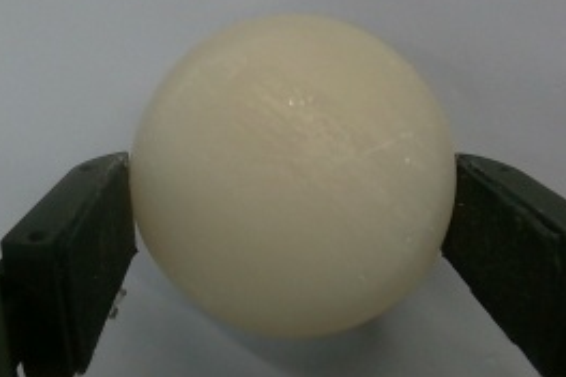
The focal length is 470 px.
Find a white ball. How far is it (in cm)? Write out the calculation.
Location: (292, 166)
Edges: (131, 175), (453, 175)
Apparent size = 453 - 131 = 322 px
True size: about 5.7 cm
Depth = focal length * true size / apparent size = 470 * 5.7 / 322 = 8.3 cm
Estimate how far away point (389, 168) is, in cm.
7.7
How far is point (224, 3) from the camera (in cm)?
12.9
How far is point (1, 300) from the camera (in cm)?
6.3
